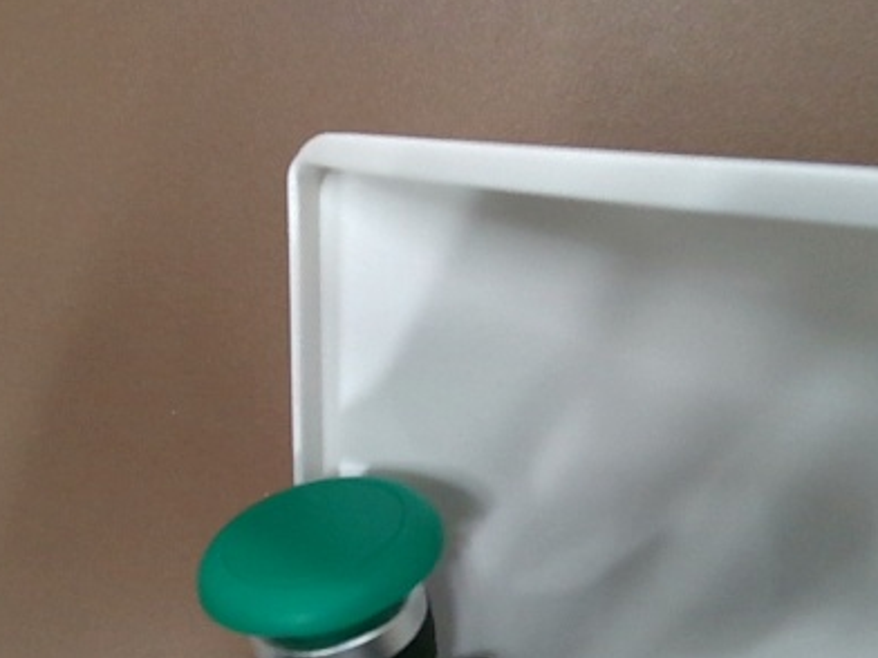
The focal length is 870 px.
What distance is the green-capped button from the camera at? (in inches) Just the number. 5
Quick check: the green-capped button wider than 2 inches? no
